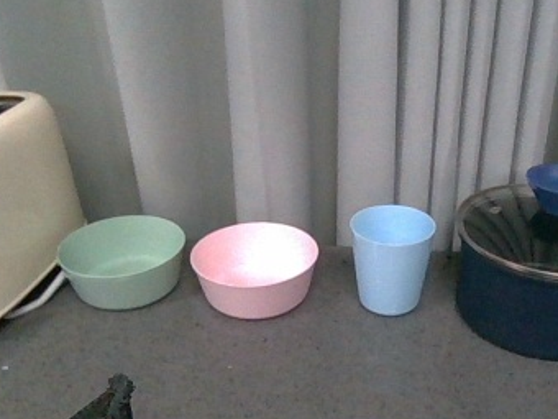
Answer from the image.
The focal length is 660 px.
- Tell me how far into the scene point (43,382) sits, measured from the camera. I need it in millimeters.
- 533 mm
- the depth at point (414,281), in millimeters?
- 580 mm
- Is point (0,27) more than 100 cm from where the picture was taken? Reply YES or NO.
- NO
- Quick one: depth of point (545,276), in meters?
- 0.487 m
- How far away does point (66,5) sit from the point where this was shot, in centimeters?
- 68.1 cm
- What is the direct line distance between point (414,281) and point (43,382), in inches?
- 12.7 in
